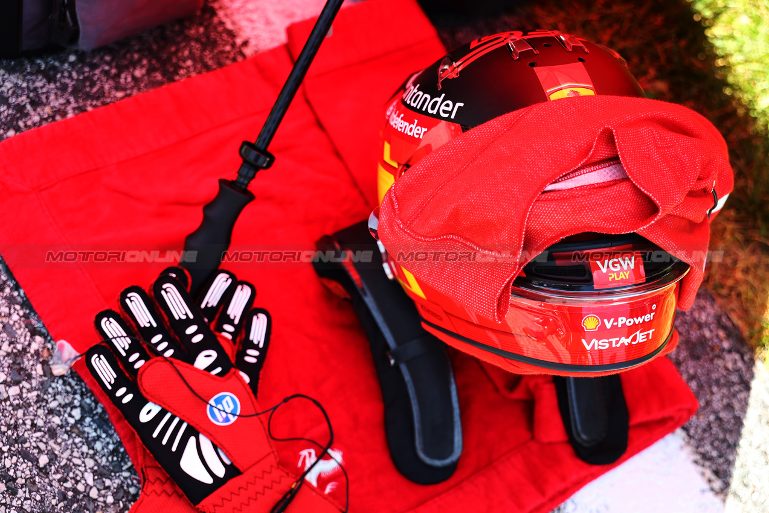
<question>i need the depth for the red racing helmet</question>
<answer>About 55.0 centimetres.</answer>
<question>Camera-to-point (x=597, y=264) range?</question>
<answer>About 54.6 centimetres.</answer>
<question>What's the range from the camera to point (x=280, y=434)?</question>
<answer>About 67.6 centimetres.</answer>
